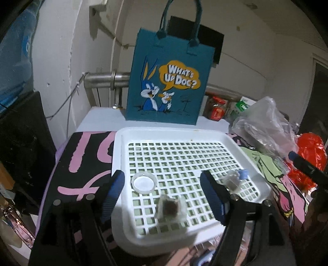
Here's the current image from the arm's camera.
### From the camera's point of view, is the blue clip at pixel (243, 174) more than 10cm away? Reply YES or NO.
YES

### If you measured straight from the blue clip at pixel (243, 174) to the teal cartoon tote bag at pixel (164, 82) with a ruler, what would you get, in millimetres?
~342mm

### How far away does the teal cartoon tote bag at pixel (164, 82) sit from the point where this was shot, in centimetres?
Close to 37.5cm.

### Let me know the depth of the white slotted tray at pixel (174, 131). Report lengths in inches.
12.5in or so.

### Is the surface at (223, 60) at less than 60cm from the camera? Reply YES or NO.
NO

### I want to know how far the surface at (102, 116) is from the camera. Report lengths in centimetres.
It's roughly 39.4cm from the lens.

